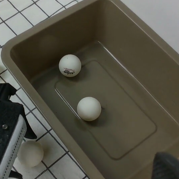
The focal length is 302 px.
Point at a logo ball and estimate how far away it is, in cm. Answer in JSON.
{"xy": [69, 65], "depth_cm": 53.0}
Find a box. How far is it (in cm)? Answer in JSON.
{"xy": [6, 52], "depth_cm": 47.1}
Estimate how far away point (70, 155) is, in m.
0.488
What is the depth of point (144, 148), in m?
0.500
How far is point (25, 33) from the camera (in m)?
0.491
